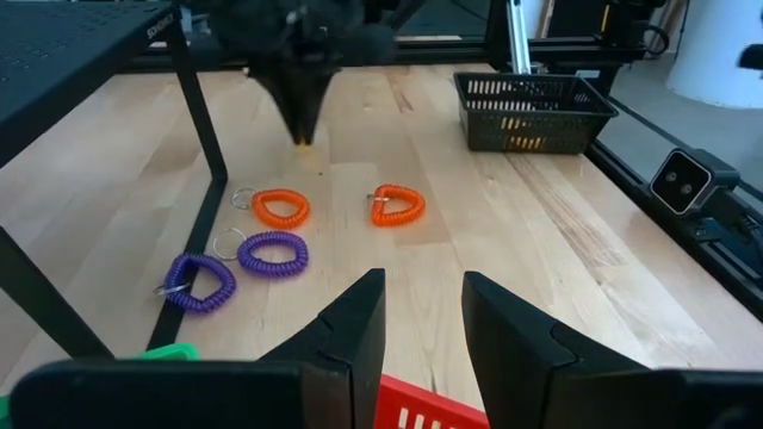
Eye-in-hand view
Taking the black basket at x=544, y=113 as the reference, is the red basket at x=409, y=405 closer or farther from the camera's point of view?
(A) farther (B) closer
B
Along the horizontal axis, is the black basket at x=544, y=113 right of the end effector?
(A) Yes (B) No
A
Taking the black basket at x=544, y=113 as reference, does the red basket at x=409, y=405 lie to the right or left of it in the picture?
(A) left (B) right
A
Which way in the image, up or down, should the robot move the red basket at x=409, y=405 to put it at the black basket at x=544, y=113?
(A) up (B) down
A
